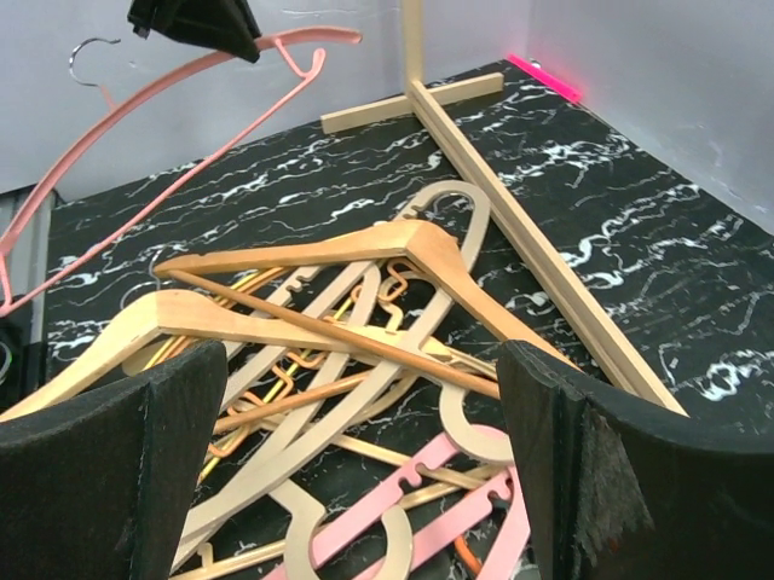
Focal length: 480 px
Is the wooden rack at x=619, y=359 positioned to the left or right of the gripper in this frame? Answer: right
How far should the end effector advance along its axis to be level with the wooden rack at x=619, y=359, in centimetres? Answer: 10.8
